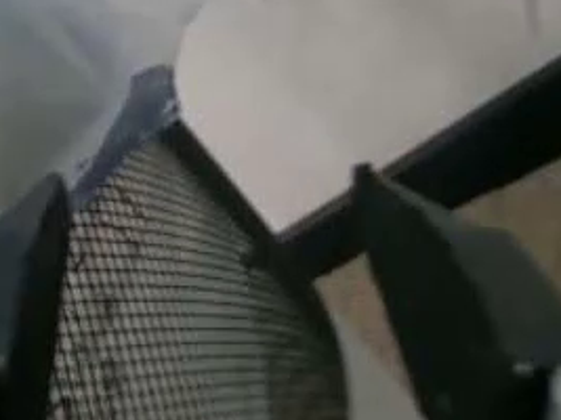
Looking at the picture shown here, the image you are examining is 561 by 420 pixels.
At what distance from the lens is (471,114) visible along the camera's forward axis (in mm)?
533

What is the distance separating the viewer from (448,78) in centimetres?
52.1

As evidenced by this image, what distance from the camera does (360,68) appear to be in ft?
1.749

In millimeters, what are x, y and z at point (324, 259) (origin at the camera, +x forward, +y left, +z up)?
(656, -38, -35)

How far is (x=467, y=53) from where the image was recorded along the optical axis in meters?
0.504

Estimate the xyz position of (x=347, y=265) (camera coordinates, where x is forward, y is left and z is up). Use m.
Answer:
(0.641, -0.057, -0.038)

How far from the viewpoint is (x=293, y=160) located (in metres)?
0.613

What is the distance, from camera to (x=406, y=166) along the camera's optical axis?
1.869 feet

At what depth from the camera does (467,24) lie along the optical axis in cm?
49.0

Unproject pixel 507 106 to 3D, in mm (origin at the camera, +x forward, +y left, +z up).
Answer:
(517, -154, 54)

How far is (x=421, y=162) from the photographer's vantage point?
1.852 ft

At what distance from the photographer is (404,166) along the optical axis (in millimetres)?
569
